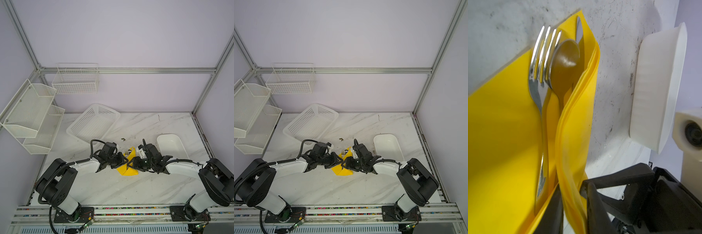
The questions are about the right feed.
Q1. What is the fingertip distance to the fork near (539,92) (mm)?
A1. It measures 78mm.

